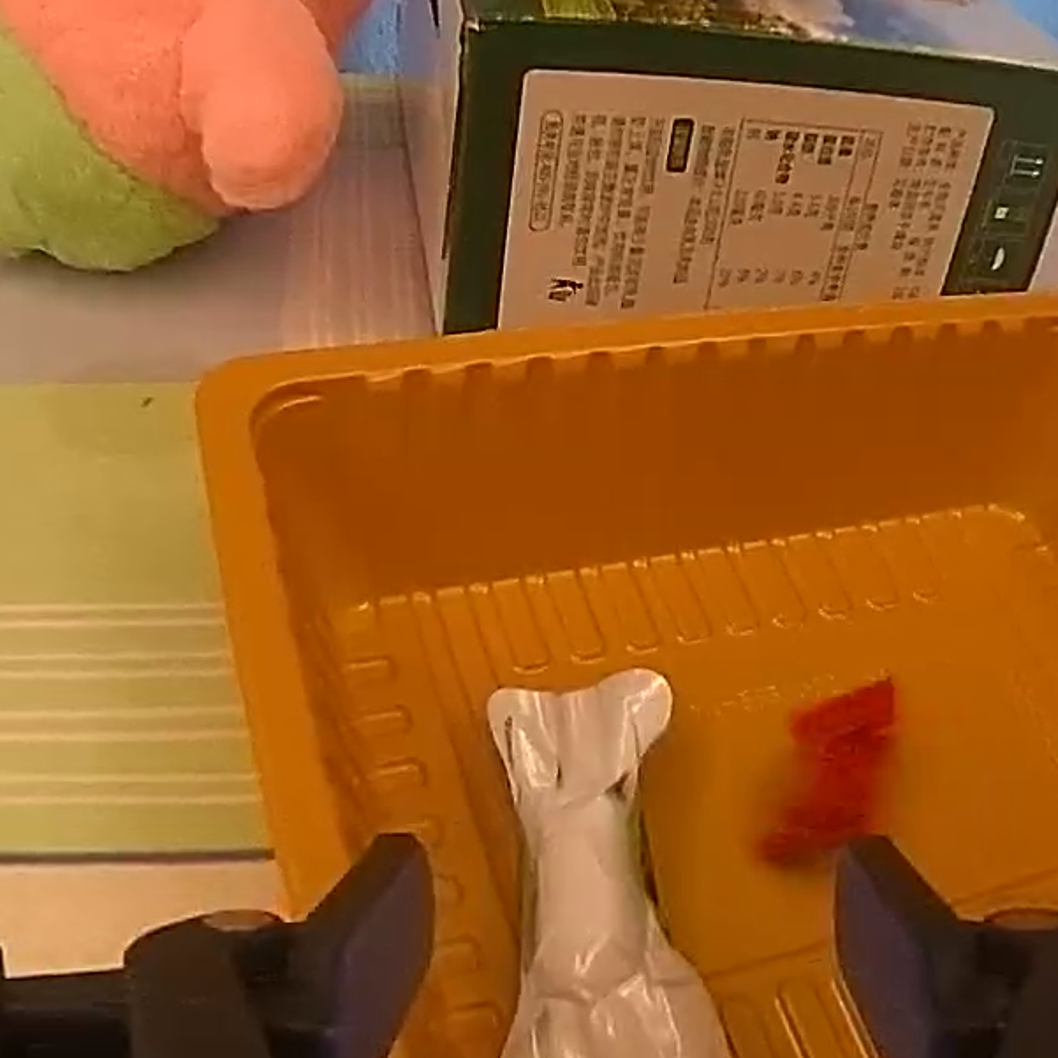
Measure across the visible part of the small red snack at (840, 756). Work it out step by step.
Real size ≈ 4.8 cm
Edge pixels: (808, 871), (861, 686)
Apparent size = sqrt((861 - 808)^2 + (871 - 686)^2) = 192 px
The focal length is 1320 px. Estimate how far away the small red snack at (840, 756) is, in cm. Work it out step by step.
Distance = focal length * real size / apparent size = 1320 * 4.8 / 192 = 33.0 cm
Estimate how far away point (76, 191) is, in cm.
39.8
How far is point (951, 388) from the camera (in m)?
0.376
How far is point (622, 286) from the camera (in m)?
0.413
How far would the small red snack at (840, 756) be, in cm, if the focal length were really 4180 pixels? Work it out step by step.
Distance = focal length * real size / apparent size = 4180 * 4.8 / 192 = 104.5 cm
